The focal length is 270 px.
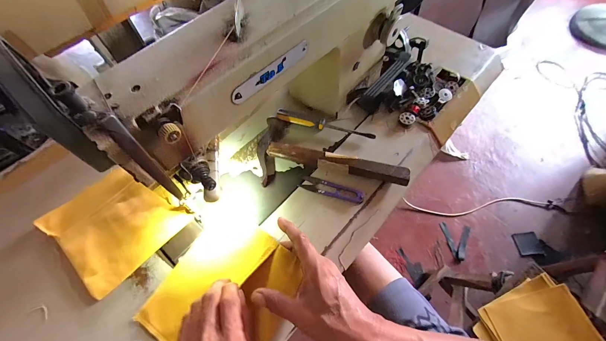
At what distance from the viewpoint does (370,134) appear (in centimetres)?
44.6

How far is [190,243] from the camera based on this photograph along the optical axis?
0.38m

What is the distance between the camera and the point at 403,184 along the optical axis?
401 mm

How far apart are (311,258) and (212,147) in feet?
0.57

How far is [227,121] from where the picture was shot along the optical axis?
0.28 m

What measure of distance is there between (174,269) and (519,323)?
0.70 m

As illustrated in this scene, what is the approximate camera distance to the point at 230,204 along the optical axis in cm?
40.3

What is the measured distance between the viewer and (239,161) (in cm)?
44.1

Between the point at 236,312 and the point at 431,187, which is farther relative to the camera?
the point at 431,187

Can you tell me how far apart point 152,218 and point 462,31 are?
4.478ft

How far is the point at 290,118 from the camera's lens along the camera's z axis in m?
0.46

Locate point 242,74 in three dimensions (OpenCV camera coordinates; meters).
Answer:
(-0.057, -0.092, 0.255)

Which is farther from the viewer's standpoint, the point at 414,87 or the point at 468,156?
the point at 468,156

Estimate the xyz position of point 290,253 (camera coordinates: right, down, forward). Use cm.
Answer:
(-1.4, 9.8, 31.6)

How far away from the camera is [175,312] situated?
0.33m

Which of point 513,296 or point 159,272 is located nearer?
point 159,272

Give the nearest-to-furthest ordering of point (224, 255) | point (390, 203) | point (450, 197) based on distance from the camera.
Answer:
point (224, 255)
point (390, 203)
point (450, 197)

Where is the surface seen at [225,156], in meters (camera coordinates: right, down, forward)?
(-0.131, -0.024, 0.447)

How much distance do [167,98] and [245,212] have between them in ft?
0.71

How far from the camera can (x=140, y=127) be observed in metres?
0.21

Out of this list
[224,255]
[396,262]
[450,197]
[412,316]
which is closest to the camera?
[224,255]

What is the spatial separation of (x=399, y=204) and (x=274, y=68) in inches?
41.67

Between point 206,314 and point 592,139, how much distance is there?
192.3 centimetres
